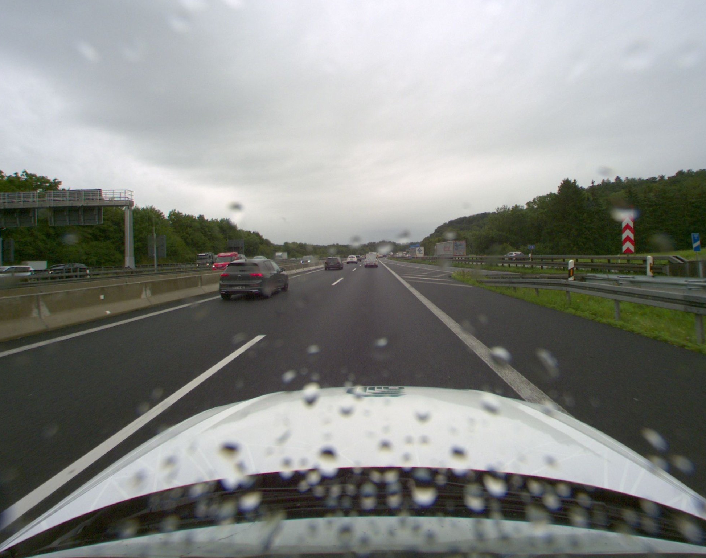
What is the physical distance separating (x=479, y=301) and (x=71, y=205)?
40.5 metres

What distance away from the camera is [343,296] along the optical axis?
1330cm

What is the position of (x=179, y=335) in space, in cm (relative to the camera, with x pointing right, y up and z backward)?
(-337, -107, -719)

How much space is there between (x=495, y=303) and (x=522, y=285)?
288 cm

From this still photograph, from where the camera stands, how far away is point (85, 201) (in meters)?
35.4

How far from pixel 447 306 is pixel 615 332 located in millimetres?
4189

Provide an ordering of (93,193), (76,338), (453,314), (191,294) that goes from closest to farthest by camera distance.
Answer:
(76,338) → (453,314) → (191,294) → (93,193)

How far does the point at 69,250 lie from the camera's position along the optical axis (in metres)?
51.6

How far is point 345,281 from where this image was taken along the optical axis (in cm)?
2068

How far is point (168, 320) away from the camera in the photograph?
356 inches

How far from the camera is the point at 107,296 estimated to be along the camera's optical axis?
991cm

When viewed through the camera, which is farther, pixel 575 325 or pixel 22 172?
pixel 22 172

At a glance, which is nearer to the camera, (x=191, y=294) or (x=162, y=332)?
(x=162, y=332)

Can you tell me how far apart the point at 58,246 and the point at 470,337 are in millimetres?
63757

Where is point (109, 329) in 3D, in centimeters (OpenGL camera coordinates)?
(-522, -104, -797)

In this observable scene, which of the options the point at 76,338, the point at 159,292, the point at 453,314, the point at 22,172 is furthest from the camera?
the point at 22,172

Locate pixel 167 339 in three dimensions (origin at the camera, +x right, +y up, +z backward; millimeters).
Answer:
(-3455, -1095, -6892)

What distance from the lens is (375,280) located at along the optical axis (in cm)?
2083

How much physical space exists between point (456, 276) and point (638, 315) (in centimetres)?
1455

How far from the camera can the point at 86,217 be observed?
121 ft

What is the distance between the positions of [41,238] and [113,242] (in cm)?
1420

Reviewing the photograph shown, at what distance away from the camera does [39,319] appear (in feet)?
25.8

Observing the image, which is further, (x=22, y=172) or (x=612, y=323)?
(x=22, y=172)
